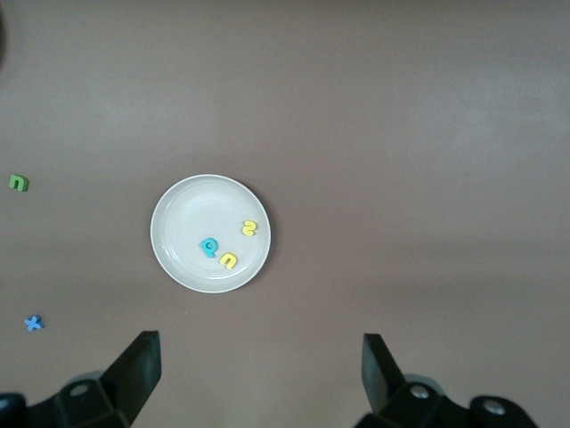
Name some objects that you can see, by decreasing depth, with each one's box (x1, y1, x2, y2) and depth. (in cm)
- blue letter x: [24, 316, 44, 332], 61.4 cm
- white plate: [151, 175, 271, 293], 58.3 cm
- green letter n: [10, 175, 28, 192], 57.6 cm

